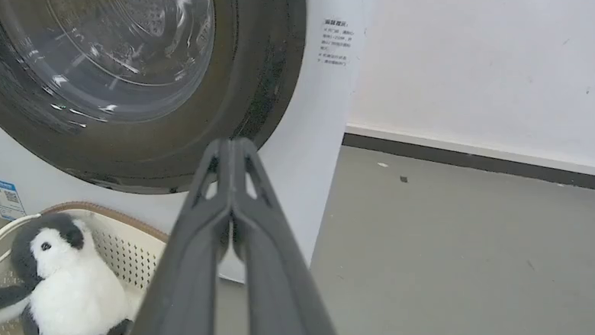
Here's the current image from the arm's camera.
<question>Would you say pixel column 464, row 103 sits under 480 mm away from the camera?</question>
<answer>no</answer>
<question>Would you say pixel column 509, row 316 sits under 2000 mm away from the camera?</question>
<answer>yes</answer>
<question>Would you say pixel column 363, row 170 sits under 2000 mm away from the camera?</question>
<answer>yes</answer>
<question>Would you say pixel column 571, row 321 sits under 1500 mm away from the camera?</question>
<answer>yes</answer>
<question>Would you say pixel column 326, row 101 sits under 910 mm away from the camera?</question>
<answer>yes</answer>
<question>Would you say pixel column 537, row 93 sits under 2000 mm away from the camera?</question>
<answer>yes</answer>
